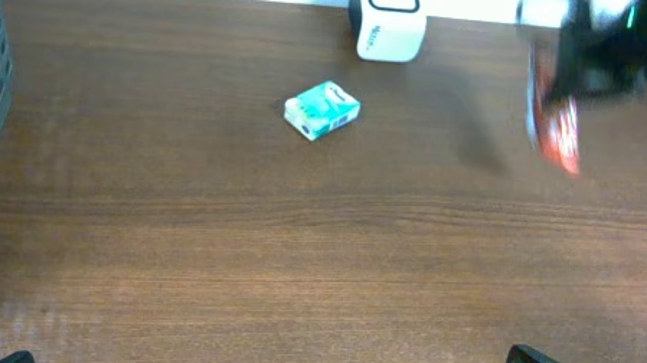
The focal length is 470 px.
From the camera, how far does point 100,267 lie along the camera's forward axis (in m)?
0.382

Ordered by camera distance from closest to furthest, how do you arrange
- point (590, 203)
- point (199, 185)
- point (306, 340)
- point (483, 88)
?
point (306, 340) < point (199, 185) < point (590, 203) < point (483, 88)

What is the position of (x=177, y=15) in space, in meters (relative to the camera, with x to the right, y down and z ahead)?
(-0.206, -0.234, 0.653)

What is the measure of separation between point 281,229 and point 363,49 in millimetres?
320

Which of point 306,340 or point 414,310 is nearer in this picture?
point 306,340

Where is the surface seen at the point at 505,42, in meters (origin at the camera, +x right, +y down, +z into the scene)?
(0.283, -0.218, 0.781)

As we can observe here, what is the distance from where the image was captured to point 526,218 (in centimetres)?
53.3

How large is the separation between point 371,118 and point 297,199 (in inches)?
6.61

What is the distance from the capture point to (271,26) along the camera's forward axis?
678 mm

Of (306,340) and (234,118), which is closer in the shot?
(306,340)

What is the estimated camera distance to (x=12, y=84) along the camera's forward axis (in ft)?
1.648

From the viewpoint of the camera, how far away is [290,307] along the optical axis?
0.399 m

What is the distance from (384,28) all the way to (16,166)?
1.542 feet

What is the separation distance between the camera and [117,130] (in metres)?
0.488

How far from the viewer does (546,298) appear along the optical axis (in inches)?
18.41

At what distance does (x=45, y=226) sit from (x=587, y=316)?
513 millimetres

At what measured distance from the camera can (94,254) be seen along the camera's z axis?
0.389 metres

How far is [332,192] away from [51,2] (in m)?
0.473

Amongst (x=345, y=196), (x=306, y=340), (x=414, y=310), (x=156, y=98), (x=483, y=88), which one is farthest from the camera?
(x=483, y=88)

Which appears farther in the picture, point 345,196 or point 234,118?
point 234,118

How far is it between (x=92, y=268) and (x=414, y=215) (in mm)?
318

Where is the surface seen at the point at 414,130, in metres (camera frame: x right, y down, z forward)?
(0.109, -0.062, 0.593)

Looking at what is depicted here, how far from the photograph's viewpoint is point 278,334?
0.381 metres
